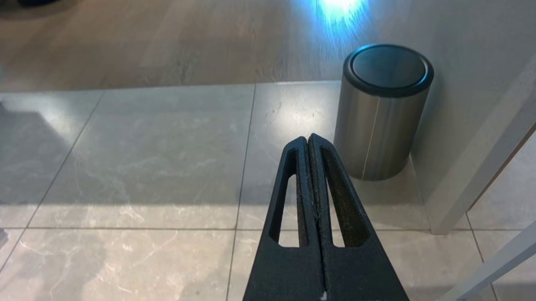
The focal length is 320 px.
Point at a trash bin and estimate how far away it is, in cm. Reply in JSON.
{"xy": [387, 70], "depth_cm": 71.9}
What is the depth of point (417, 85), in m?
0.679
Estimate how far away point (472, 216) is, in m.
0.794
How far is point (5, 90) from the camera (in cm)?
124.6
